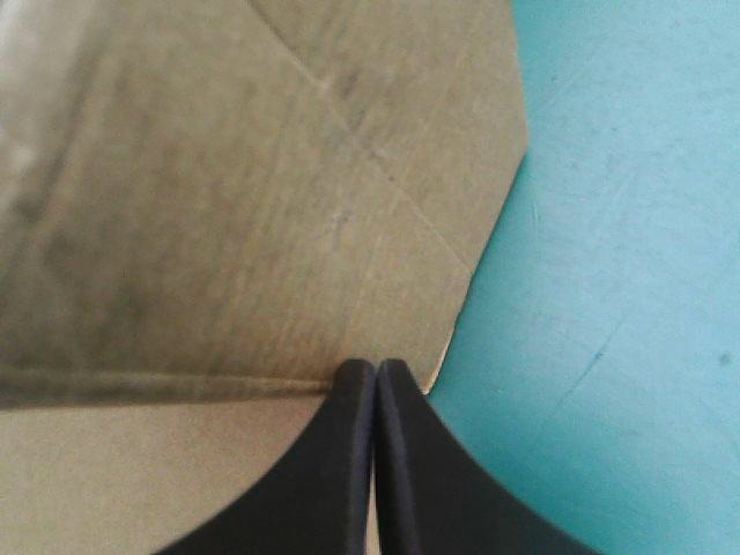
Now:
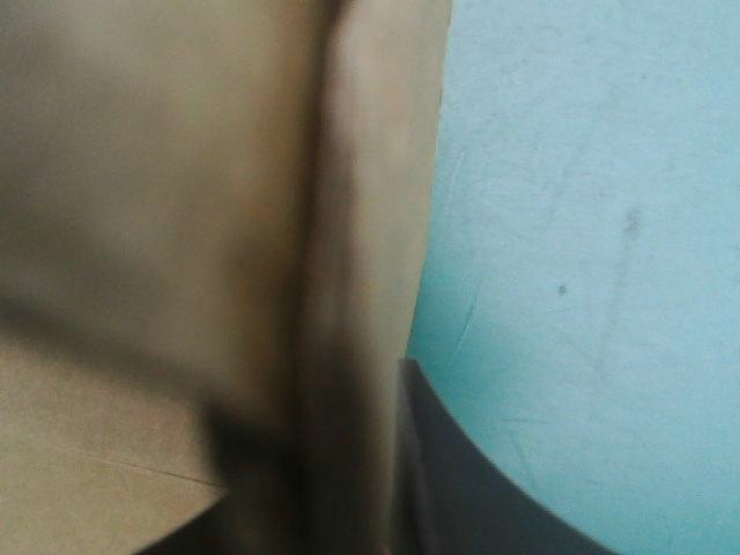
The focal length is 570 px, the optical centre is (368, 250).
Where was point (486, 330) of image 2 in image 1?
[609, 377]
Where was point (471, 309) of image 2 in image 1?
[597, 348]
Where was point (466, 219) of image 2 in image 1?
[619, 247]
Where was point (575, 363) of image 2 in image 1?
[715, 453]
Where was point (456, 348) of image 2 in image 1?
[566, 387]
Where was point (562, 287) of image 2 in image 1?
[721, 356]
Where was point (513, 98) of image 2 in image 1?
[711, 132]
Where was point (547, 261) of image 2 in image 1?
[708, 321]
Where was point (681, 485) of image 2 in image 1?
out of view
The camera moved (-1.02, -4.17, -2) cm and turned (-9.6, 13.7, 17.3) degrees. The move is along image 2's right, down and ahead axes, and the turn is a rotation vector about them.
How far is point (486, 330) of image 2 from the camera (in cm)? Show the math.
In image 1: (609, 377)
Lens distortion: small
Without the rotation = (609, 377) rotated by (9.6, -13.7, -17.3) degrees = (470, 224)
Disparity in y = 224 - 330 = -106 px
Pixels from centre = 224 - 250 = -26 px
Depth = (focal length · move down - pixels from centre · move ahead) / disparity = (570 · (-4.17) - (-26) · (-2)) / (-106) = (-2376.9 - 52) / (-106) = -2428.9 / (-106) = 22.9 cm
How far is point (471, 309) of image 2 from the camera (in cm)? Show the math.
In image 1: (597, 348)
Lens distortion: small
Without the rotation = (597, 348) rotated by (9.6, -13.7, -17.3) degrees = (454, 202)
Disparity in y = 202 - 309 = -107 px
Pixels from centre = 202 - 250 = -48 px
Depth = (focal length · move down - pixels from centre · move ahead) / disparity = (570 · (-4.17) - (-48) · (-2)) / (-107) = (-2376.9 - 96) / (-107) = -2472.9 / (-107) = 23.1 cm
